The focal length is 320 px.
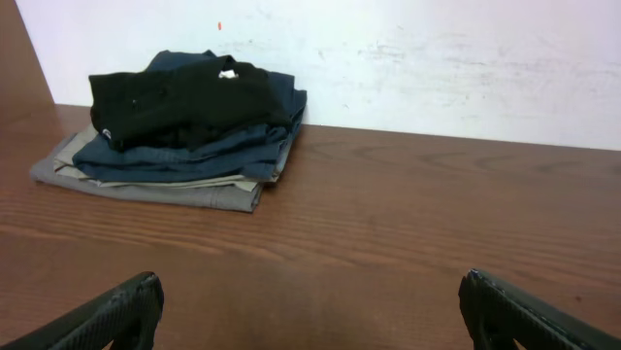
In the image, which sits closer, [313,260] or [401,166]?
[313,260]

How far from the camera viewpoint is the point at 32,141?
19.14 inches

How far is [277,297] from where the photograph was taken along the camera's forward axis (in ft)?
0.918

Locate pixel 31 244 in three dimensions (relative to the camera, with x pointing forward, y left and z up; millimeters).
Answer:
(311, 281, -69)

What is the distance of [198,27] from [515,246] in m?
0.559

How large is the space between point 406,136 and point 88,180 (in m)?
0.498

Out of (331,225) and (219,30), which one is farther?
(219,30)

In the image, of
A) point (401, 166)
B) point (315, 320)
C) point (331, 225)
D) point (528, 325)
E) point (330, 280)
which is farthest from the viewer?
point (401, 166)

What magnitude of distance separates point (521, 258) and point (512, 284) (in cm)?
4.7

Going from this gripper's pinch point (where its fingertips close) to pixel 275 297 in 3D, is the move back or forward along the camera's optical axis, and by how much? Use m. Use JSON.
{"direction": "forward", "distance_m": 0.183}

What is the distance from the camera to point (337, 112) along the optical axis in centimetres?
58.8

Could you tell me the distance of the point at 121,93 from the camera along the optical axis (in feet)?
1.247

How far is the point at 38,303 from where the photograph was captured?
258mm

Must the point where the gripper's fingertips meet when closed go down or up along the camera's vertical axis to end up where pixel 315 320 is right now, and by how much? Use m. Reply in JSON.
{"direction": "down", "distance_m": 0.088}

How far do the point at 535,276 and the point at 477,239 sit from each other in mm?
64

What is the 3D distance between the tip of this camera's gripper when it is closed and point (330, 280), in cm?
21.5

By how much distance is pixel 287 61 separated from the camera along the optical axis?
0.542m

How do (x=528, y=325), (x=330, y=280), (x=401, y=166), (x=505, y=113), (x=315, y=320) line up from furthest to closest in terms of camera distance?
1. (x=505, y=113)
2. (x=401, y=166)
3. (x=330, y=280)
4. (x=315, y=320)
5. (x=528, y=325)

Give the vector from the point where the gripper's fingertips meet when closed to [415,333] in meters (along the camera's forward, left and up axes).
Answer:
(0.164, -0.086, -0.098)

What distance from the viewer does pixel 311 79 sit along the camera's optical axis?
0.557 m

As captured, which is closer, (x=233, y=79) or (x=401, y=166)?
(x=233, y=79)

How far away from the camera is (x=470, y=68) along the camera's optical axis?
21.02 inches

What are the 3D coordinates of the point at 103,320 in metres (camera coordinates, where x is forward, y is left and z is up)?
(0.069, 0.047, -0.032)

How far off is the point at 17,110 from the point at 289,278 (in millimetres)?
597

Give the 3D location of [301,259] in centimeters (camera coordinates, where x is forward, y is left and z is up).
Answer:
(31.9, 1.2, -8.5)

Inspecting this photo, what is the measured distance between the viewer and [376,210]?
1.296 feet

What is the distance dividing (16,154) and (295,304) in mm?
475
